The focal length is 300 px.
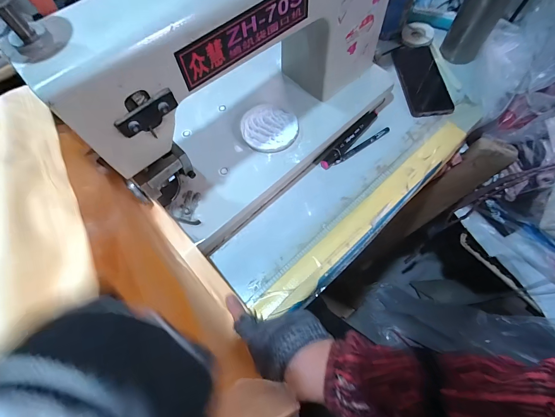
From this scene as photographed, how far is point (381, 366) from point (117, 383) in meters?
0.270

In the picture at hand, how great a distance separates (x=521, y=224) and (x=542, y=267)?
3.70 inches

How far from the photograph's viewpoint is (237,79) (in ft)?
1.739

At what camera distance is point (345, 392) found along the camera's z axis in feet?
0.921

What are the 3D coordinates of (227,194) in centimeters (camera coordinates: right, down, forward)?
(-7.5, -2.0, 44.1)

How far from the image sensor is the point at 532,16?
60.1 cm

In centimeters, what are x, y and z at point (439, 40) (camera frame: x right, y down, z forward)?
(33.7, -34.9, 61.5)

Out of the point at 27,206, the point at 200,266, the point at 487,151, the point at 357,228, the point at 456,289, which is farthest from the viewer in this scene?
the point at 456,289

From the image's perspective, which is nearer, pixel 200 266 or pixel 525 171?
pixel 200 266

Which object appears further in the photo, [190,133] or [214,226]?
[190,133]

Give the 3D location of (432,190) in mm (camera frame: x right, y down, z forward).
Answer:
(347, -39, 662)

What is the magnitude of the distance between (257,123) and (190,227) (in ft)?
0.669

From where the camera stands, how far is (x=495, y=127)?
57.0 cm

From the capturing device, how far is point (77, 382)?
0.088 metres

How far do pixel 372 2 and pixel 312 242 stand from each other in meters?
0.346

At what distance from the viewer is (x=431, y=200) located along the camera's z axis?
685 mm

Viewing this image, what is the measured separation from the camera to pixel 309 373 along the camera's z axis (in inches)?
12.09

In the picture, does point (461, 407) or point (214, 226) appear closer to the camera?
point (461, 407)

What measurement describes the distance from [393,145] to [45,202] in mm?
498

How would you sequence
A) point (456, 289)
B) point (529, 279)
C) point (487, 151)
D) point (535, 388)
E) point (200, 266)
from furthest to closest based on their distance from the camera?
1. point (456, 289)
2. point (529, 279)
3. point (487, 151)
4. point (200, 266)
5. point (535, 388)

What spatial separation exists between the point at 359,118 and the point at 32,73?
441 millimetres

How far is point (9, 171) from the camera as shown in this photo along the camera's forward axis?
0.218 meters

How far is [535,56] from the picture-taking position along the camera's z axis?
500mm
